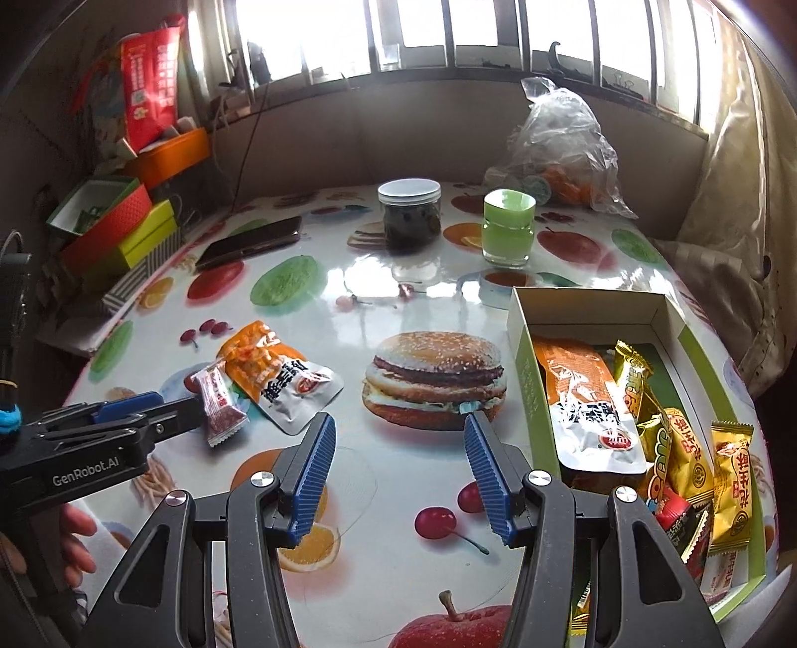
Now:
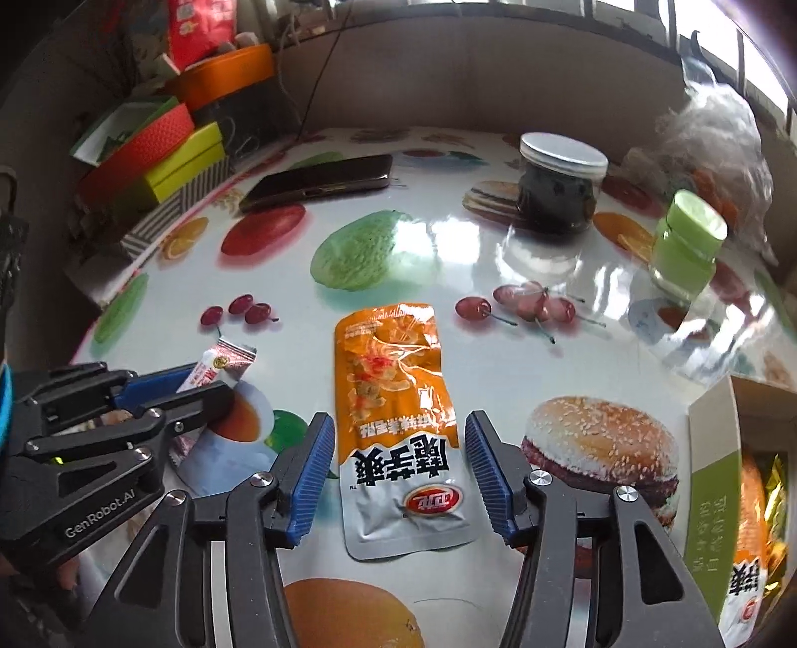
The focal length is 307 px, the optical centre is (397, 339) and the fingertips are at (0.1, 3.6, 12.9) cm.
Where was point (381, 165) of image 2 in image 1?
[294, 225]
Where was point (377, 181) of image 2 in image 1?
[291, 237]
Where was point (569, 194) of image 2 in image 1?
[415, 219]
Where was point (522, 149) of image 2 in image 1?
[379, 196]
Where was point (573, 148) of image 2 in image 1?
[417, 186]
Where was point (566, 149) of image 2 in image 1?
[411, 188]
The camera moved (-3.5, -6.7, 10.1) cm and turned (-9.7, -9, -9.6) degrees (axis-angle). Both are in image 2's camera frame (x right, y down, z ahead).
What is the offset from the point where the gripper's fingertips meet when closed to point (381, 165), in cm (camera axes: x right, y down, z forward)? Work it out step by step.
Match in image 1: (294, 225)
Lens distortion: too large to triangulate
Estimated depth: about 27.3 cm
Right of the camera: about -1.6 cm
Down from the camera: about -17.4 cm
From the fingertips = (right, down, depth) - fingertips = (-1.6, -17.4, 27.3) - (0.1, 3.6, 12.9) = (-1.7, -21.0, 14.4) cm
Would the fingertips close on that exact spot? no
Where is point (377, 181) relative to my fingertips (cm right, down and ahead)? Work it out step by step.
Match in image 1: (291, 237)
Lens distortion: too large to triangulate
Estimated depth: about 25.6 cm
Right of the camera: about -1.8 cm
Down from the camera: about -14.5 cm
From the fingertips = (right, down, depth) - fingertips = (-1.8, -14.5, 25.6) - (0.1, 3.6, 12.9) = (-1.9, -18.1, 12.7) cm
Would the fingertips close on that exact spot? no
